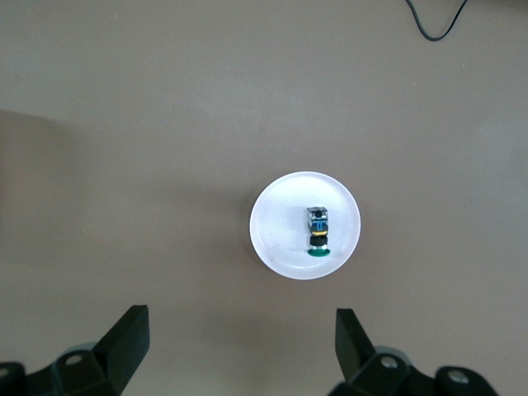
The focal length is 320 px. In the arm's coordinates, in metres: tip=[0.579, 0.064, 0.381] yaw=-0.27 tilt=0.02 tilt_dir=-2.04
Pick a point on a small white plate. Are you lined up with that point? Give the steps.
Small white plate: pixel (279, 231)
Where the gripper would land: (258, 205)
Error right in the picture ≈ 0.036 m
Error up in the picture ≈ -0.046 m
Picture right, in the arm's axes = (cos(yaw), sin(yaw)) = (cos(-0.27), sin(-0.27)) = (0.964, -0.267)
Picture up, in the arm's axes = (-sin(yaw), cos(yaw)) = (0.267, 0.964)
Move = error right · picture right + error up · picture up = 0.036 · (0.964, -0.267) + (-0.046) · (0.267, 0.964) = (0.022, -0.054) m
Goal = tip + move = (0.579, 0.064) + (0.022, -0.054) = (0.601, 0.010) m
Length of the move = √(0.022² + (-0.054)²) = 0.058 m
Lined up (within 0.02 m)? 0.058 ≥ 0.02, so no
